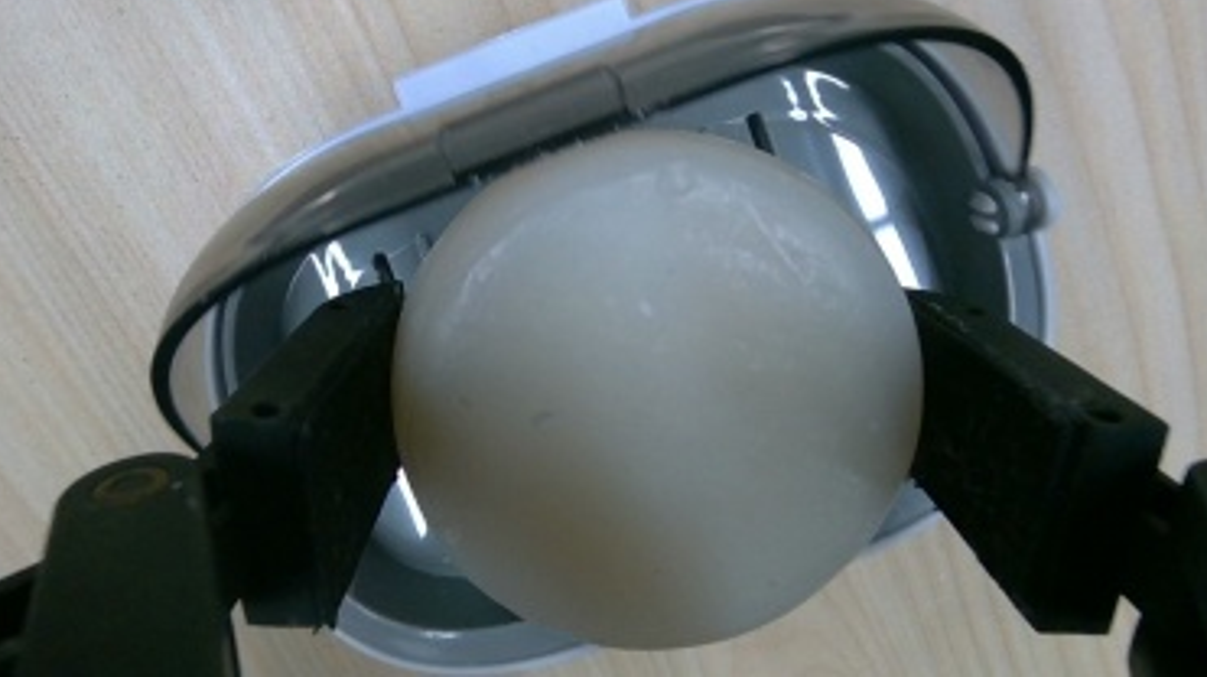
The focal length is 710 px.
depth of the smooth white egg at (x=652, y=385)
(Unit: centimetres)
7.8 cm

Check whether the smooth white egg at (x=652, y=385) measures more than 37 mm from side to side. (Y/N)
Y

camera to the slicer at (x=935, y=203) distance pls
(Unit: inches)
5.3 in

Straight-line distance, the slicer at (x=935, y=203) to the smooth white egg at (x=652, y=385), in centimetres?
8.7 cm

